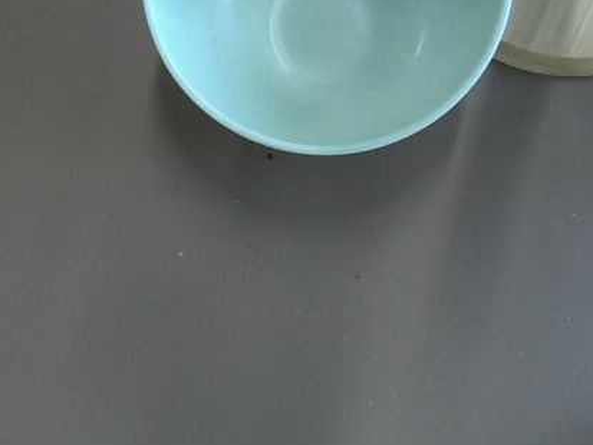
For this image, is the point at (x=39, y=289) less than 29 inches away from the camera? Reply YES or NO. YES
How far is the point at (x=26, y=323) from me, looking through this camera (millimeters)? 301
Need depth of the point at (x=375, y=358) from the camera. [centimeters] 28.6
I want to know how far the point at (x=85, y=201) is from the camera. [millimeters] 302
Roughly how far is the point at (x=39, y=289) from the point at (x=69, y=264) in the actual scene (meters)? 0.017
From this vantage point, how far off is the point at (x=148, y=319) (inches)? 11.7
